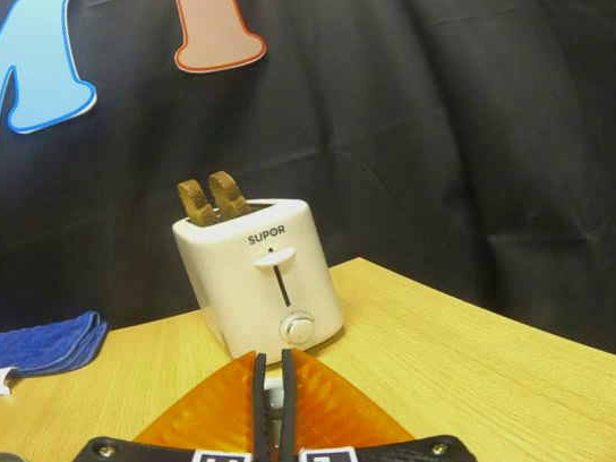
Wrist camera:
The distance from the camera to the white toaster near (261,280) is 30.0cm.
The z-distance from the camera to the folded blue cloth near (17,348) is 37.3cm.
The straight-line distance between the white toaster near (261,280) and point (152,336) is 26.2cm.
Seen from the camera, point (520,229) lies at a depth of 43.0cm.
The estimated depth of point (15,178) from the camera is 39.1cm.
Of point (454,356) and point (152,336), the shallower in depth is point (454,356).
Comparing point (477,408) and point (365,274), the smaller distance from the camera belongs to point (477,408).
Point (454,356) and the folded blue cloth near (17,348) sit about 55.0cm from each other.
